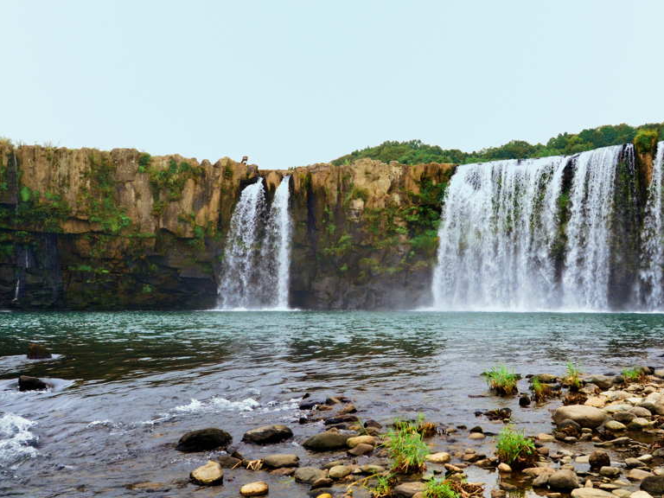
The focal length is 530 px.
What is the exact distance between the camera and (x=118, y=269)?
1734 inches

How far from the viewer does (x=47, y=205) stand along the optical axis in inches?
1663

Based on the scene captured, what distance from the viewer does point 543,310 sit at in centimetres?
3770

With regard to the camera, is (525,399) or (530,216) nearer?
(525,399)

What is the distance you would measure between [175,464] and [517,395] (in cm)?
582

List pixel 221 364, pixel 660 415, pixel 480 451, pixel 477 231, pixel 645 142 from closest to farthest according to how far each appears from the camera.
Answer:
pixel 480 451, pixel 660 415, pixel 221 364, pixel 645 142, pixel 477 231

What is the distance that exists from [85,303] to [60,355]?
31.6 meters

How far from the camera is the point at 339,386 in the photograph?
10.1 m

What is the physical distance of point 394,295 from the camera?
1738 inches

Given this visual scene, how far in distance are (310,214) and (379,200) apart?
6.19m

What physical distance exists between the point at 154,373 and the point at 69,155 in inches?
1488

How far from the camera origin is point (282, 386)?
10.4m

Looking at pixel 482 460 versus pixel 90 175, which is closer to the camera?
pixel 482 460

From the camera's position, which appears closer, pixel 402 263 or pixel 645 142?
pixel 645 142

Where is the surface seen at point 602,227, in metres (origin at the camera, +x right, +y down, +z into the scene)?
(19.07, -1.49, 37.22)

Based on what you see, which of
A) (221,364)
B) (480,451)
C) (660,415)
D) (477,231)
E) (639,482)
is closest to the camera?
(639,482)

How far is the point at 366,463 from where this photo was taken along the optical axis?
225 inches

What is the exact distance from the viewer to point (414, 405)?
27.8 ft

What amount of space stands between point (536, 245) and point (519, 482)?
1493 inches

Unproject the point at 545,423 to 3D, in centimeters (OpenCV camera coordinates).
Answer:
(289, 236, 715)

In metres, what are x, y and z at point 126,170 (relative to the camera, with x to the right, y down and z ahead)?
(-17.42, -6.64, 44.54)

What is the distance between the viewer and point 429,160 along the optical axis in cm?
7594

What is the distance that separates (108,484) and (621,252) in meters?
38.7
